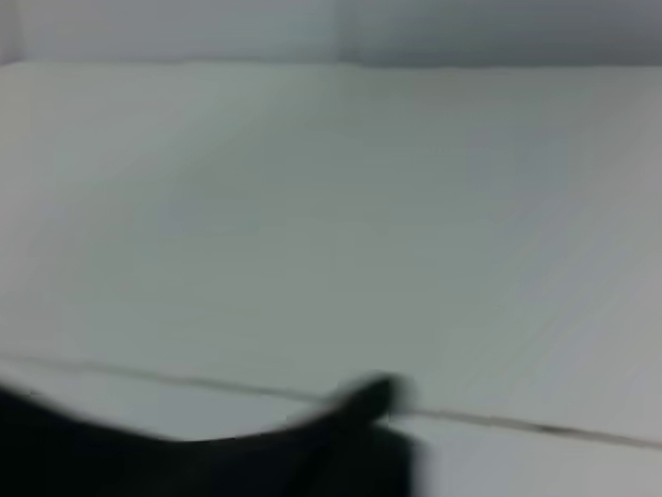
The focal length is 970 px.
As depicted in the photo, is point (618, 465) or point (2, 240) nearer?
point (618, 465)

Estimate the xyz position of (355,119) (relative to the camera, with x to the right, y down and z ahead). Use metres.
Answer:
(0.020, -0.105, 0.789)

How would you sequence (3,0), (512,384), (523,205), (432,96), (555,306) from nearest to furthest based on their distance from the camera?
(512,384), (555,306), (523,205), (432,96), (3,0)

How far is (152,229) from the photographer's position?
1.906ft

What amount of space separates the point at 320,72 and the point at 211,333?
21.92 inches

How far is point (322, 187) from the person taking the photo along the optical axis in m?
0.631

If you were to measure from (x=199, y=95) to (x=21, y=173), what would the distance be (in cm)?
24.2

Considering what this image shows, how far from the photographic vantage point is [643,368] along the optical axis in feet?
1.253

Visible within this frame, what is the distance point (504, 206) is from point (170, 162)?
26.7cm

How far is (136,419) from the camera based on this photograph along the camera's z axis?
1.231ft

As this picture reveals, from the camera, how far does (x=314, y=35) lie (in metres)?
0.958

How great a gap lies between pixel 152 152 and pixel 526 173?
288mm

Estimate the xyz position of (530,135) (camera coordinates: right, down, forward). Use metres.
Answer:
(0.142, -0.081, 0.703)

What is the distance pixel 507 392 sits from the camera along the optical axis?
14.69 inches

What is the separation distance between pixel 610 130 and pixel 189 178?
0.297 m

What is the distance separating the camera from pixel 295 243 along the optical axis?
1.769ft

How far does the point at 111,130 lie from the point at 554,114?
0.363 metres

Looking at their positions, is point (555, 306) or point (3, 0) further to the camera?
point (3, 0)

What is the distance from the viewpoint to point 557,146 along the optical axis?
0.672 m

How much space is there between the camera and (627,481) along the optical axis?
0.315m

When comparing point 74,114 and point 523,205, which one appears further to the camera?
point 74,114

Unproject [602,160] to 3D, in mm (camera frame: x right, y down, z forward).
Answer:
(174, -56, 634)

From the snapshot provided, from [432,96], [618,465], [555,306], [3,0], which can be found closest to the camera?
[618,465]
